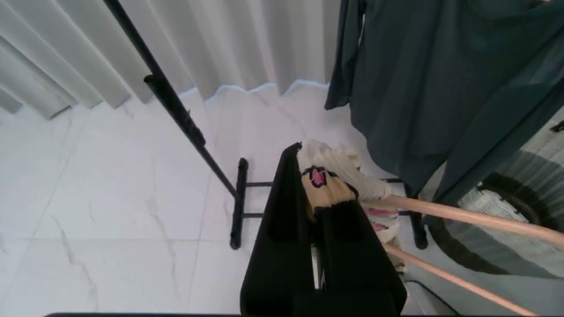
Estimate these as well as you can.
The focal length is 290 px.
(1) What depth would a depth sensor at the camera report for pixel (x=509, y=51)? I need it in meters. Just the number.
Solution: 0.42
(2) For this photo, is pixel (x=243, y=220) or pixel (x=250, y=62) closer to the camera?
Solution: pixel (x=243, y=220)
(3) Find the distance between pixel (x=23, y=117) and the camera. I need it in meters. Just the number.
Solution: 1.64
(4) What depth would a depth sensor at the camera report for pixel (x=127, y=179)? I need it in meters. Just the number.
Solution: 1.38
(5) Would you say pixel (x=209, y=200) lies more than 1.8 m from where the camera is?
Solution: No.
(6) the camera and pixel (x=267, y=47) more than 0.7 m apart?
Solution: Yes.
